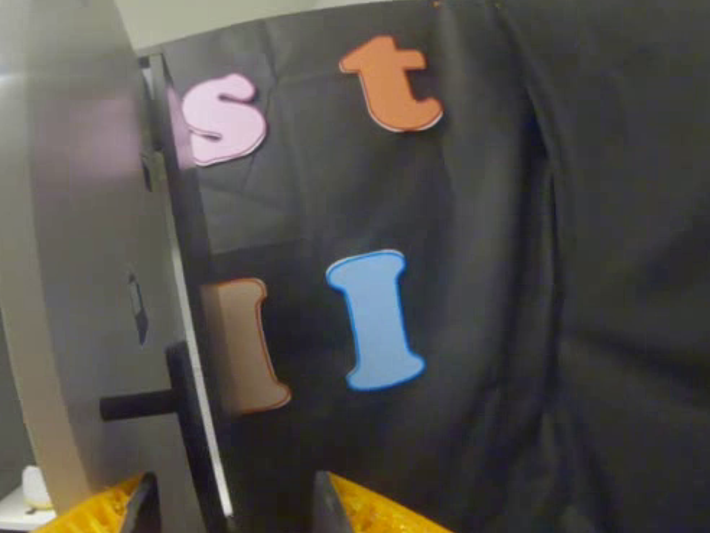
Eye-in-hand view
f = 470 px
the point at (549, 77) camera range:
0.96 m
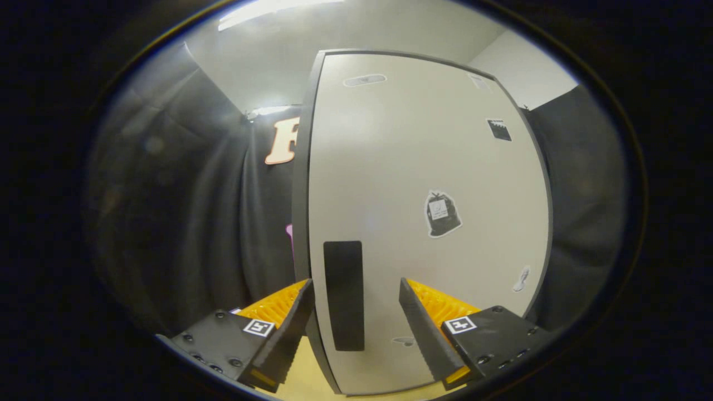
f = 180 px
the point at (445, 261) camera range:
0.17 m
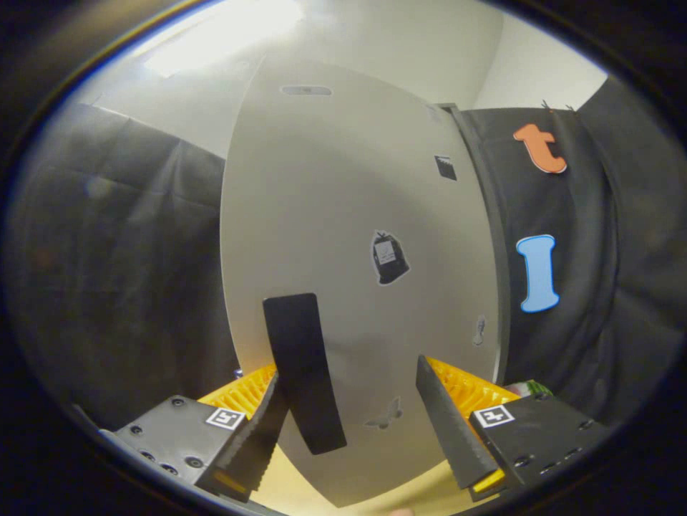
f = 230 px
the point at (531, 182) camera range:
0.63 m
